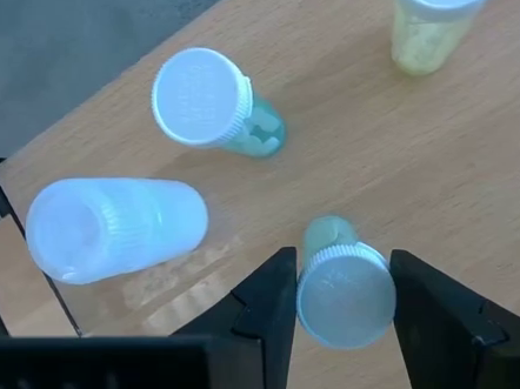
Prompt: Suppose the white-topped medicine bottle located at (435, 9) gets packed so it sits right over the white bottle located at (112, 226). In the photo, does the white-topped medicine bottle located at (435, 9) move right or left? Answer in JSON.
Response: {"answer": "left"}

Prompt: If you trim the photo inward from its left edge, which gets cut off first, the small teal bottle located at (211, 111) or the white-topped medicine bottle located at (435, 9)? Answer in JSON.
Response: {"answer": "the small teal bottle"}

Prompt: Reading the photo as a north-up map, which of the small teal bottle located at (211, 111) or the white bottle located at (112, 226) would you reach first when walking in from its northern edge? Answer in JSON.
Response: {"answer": "the small teal bottle"}

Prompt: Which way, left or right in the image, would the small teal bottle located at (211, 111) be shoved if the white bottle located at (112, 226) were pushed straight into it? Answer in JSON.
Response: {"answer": "right"}

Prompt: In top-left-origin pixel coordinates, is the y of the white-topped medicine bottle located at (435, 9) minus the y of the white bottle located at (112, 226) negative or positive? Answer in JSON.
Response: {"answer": "negative"}

